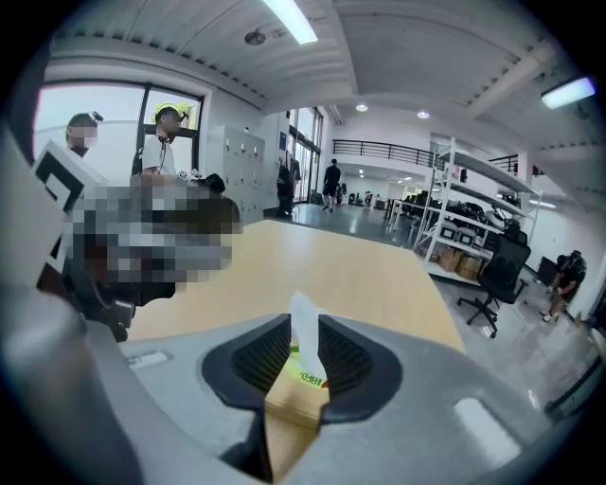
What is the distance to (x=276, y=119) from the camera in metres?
2.627

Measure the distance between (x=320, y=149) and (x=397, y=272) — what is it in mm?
5824

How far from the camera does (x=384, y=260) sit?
565 millimetres

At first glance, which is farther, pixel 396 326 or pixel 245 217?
pixel 245 217

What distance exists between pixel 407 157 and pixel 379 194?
176.3 cm

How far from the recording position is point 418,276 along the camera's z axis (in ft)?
1.522

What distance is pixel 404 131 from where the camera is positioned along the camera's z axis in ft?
12.243

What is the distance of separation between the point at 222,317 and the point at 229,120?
2.844 m

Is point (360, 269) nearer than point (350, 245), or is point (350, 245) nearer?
point (360, 269)

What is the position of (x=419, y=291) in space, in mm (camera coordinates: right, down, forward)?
(369, 150, 377)

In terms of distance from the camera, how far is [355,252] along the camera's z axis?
2.055 feet

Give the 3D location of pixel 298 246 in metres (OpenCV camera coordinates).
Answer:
(-0.030, 0.010, 0.639)

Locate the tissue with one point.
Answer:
[305,327]

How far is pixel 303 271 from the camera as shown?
458 mm

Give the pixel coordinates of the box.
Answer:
(294, 408)

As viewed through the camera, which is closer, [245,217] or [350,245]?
[350,245]

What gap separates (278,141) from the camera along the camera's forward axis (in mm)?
2955

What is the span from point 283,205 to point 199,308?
3041 millimetres
